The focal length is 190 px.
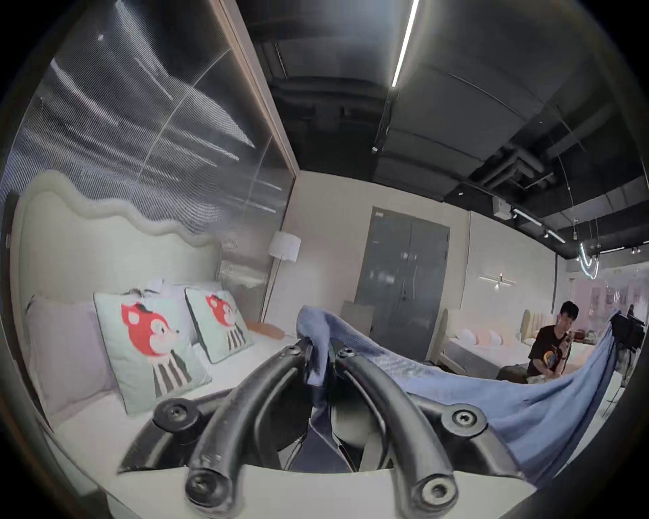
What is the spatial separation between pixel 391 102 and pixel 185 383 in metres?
2.447

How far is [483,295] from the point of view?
8.776 feet

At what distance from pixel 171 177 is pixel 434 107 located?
7.251 ft

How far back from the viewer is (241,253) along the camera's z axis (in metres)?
1.939

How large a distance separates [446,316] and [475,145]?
2.478m

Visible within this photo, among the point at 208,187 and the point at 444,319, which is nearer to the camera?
the point at 208,187

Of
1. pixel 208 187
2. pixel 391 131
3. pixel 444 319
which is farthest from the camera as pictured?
pixel 444 319

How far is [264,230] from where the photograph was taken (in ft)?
8.004

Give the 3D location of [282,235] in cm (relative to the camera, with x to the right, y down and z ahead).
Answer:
(-49.0, -27.7, 219.3)

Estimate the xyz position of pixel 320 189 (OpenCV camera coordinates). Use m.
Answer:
(-0.076, -1.170, 3.106)

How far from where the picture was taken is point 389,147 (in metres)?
2.106

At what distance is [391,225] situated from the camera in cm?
296.2

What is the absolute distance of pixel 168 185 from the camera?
2.749 ft

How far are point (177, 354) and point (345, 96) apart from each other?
3.164 m

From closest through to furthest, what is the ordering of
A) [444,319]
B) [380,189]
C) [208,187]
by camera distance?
[208,187] < [444,319] < [380,189]

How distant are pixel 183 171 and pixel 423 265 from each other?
10.613 ft

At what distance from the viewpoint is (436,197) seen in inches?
112.86

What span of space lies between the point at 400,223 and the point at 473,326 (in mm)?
2161

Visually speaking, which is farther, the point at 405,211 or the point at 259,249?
the point at 405,211

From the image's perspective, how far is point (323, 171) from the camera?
10.315ft

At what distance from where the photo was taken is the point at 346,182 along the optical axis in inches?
121.48

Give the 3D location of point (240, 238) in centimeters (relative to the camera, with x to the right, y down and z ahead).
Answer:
(-87.2, -21.4, 186.1)

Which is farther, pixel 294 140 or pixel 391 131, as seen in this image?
pixel 294 140
